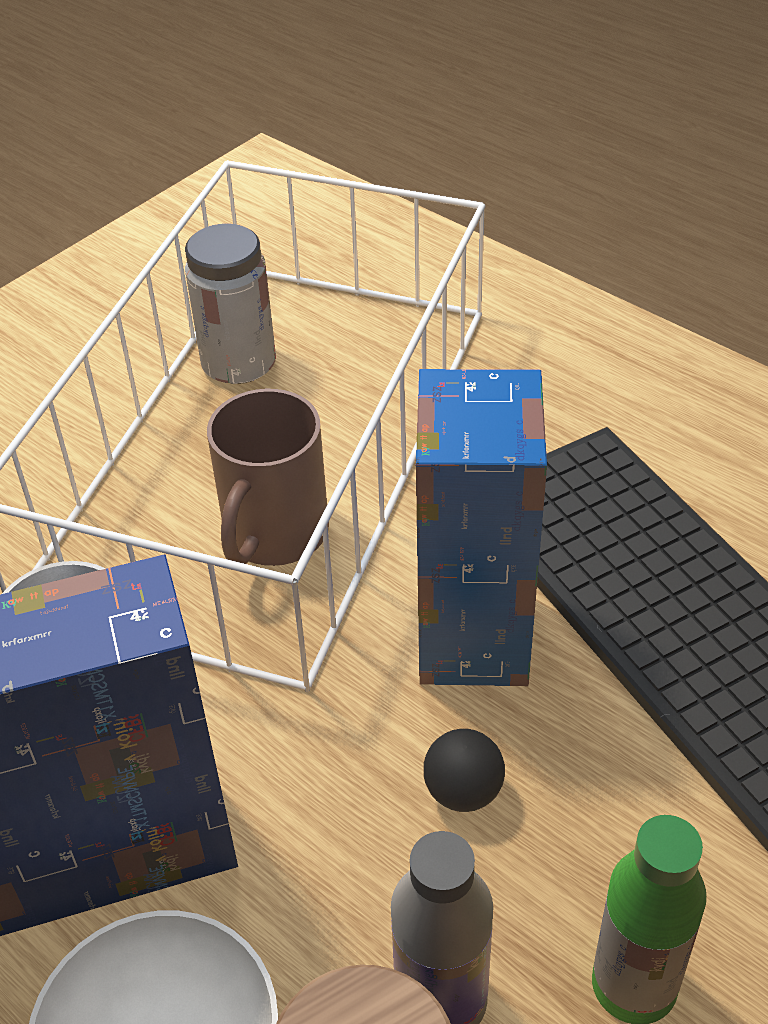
I'd like the distance from the camera to the bottle at (650, 922). Give it in millimetres. No need to be exact.
Answer: 632mm.
I'd like the distance from the camera to the box at (478, 523). Give it in millimetres. No need to be exact.
Answer: 751mm.
I'd like the distance from the camera to the jar at (230, 303). Give it in millimetres. No need to be exact.
Answer: 1009mm.
